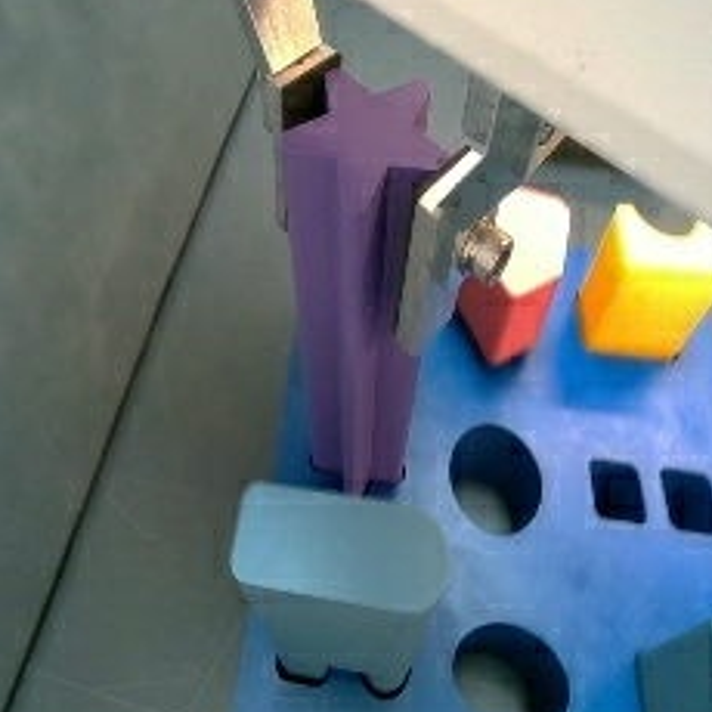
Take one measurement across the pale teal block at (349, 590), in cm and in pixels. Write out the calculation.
True span ≈ 4.9 cm
Edge pixels: (233, 567), (434, 607)
Apparent span = √((434 - 233)² + (607 - 567)²) = 205 px
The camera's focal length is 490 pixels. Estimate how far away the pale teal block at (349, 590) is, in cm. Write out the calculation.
Distance from the camera = focal length · true span / apparent span = 490 · 4.9 / 205 = 11.7 cm
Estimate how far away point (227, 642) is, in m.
0.25
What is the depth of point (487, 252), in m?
0.11
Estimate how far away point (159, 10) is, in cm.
39.1
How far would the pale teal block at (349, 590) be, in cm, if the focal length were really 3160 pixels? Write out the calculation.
Distance from the camera = focal length · true span / apparent span = 3160 · 4.9 / 205 = 75.5 cm
